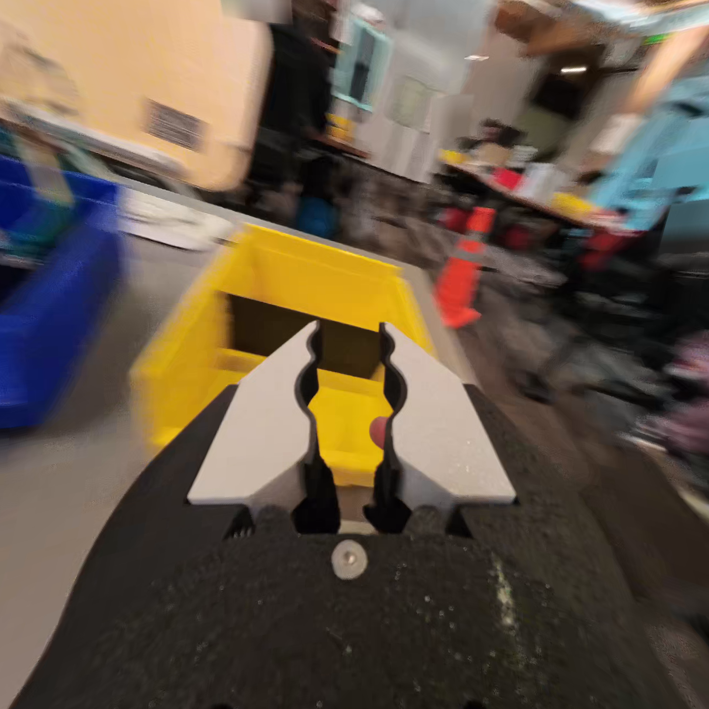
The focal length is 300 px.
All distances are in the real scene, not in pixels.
the spot at <509, 288> → the spot at <390, 213> length	179 cm
far object the spot at <660, 288> vs the spot at <582, 29>	The spot at <582, 29>
the spot at <390, 213> farther than the spot at <509, 288> by	80 cm
the spot at <582, 29>–the spot at <352, 18> distance	544 cm
distance camera to the spot at <670, 132>	396 cm
the spot at <352, 18> depth from viewpoint	138 cm
